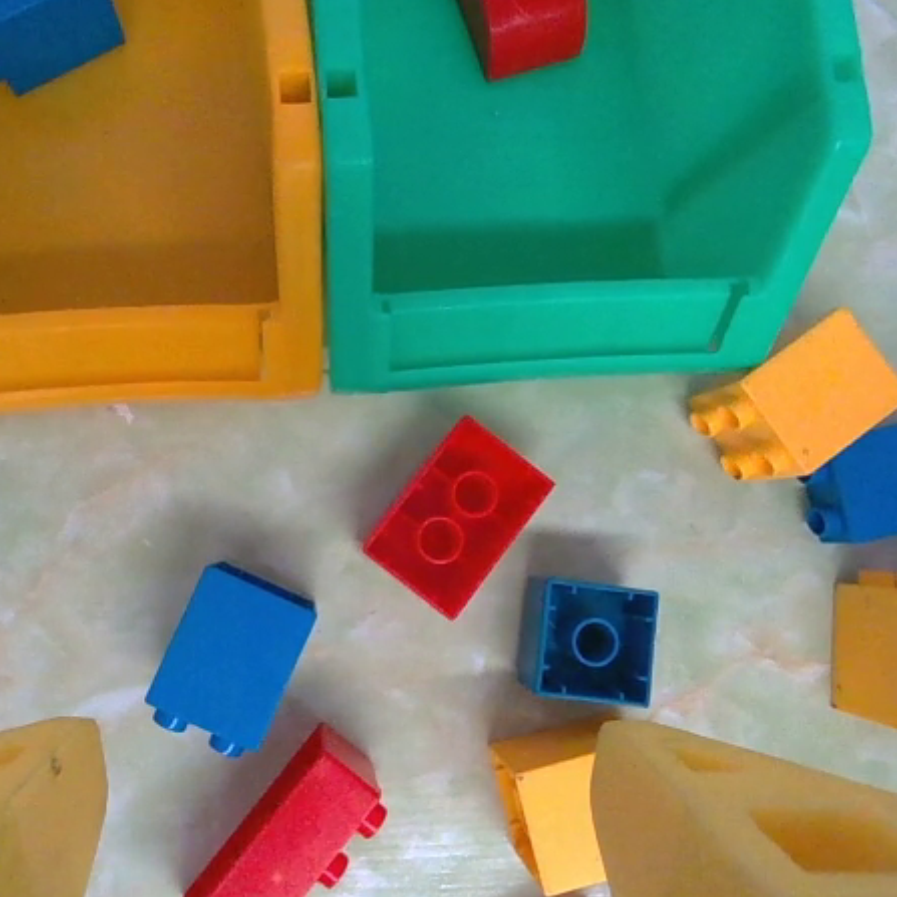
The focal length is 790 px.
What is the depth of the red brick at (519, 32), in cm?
23.8
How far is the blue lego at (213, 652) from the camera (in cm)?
20.4
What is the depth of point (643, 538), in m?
0.241
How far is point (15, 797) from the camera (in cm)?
7.1
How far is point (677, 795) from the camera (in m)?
0.071
